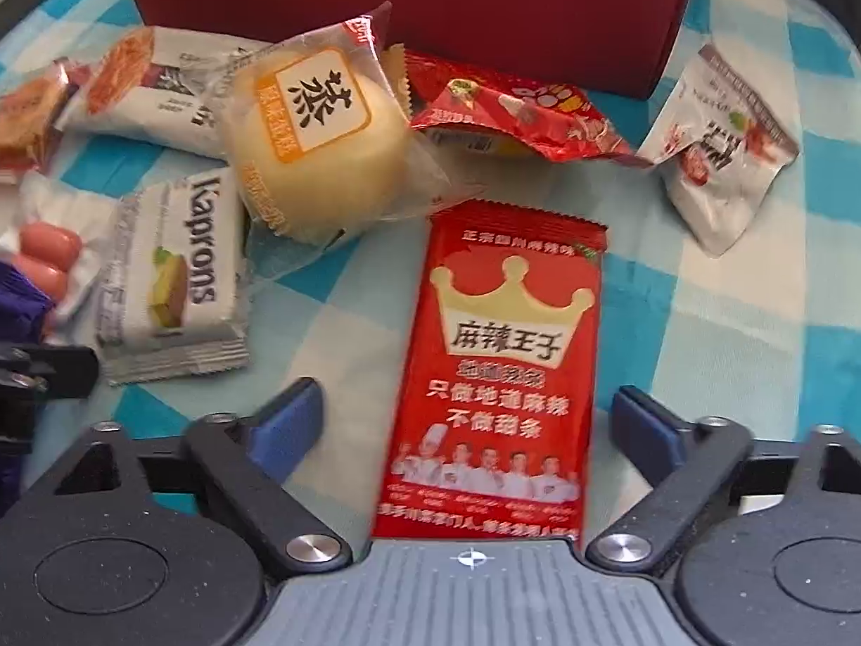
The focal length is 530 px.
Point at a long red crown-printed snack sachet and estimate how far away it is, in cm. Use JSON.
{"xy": [507, 359], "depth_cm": 15.0}
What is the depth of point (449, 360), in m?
0.150
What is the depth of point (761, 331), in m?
0.165
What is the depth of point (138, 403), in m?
0.148
